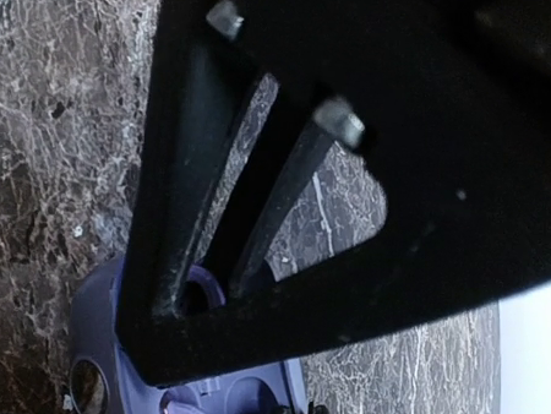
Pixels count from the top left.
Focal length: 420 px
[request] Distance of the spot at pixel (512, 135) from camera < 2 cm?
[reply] no
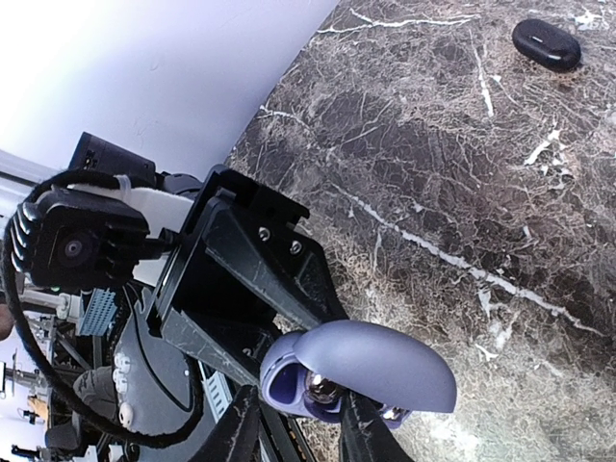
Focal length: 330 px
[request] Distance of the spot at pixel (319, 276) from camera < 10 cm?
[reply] no
